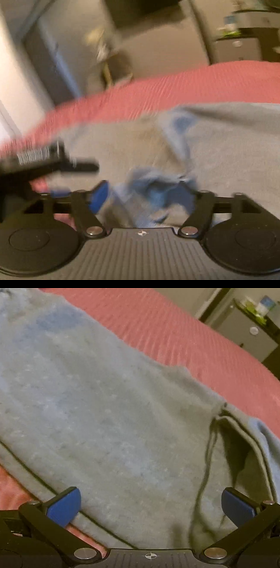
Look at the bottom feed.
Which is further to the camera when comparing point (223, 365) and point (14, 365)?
point (223, 365)

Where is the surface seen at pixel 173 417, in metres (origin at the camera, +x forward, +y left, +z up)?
(0.245, -0.036, 0.012)

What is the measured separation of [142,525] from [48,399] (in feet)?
0.45

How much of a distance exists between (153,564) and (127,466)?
0.437ft

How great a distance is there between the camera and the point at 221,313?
1.40m

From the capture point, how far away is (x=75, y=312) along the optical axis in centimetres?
27.4

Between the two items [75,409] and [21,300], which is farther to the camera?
[21,300]

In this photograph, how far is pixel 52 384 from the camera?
0.20 meters

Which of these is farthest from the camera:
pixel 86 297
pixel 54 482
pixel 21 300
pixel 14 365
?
pixel 86 297

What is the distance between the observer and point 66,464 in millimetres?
165

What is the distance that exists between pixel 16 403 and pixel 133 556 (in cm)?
16.4

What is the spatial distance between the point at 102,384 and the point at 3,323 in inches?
6.34

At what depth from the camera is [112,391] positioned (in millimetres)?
227

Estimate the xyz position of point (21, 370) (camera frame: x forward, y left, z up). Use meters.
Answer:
(0.195, 0.117, 0.059)

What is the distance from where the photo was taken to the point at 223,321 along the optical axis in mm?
1331

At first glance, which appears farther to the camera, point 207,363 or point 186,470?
point 207,363

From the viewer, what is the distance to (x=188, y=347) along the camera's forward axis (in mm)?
443

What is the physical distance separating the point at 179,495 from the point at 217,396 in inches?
6.22

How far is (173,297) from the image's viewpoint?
5.305ft

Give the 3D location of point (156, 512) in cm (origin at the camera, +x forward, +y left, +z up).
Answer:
(17.8, -1.3, -7.0)

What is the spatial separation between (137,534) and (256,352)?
1598mm

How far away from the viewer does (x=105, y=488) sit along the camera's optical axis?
17.0 cm

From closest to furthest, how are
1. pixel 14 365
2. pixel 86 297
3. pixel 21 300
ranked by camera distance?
pixel 14 365 → pixel 21 300 → pixel 86 297
